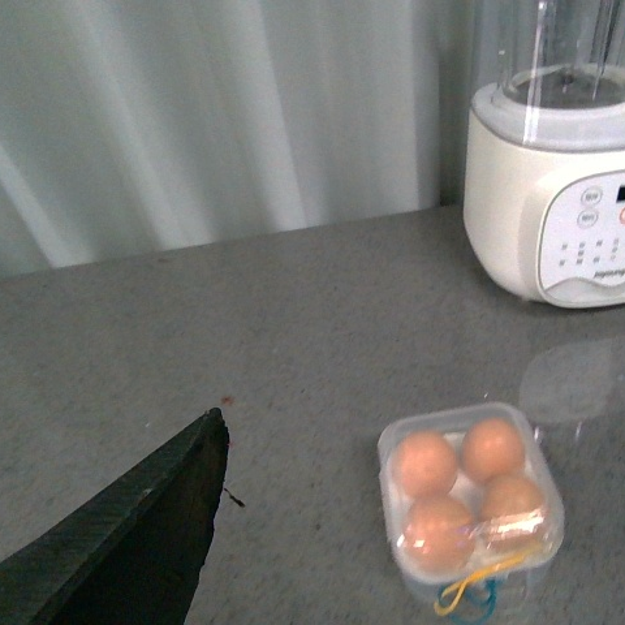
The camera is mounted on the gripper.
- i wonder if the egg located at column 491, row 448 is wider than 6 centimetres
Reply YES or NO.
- NO
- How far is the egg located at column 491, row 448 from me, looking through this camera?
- 320 millimetres
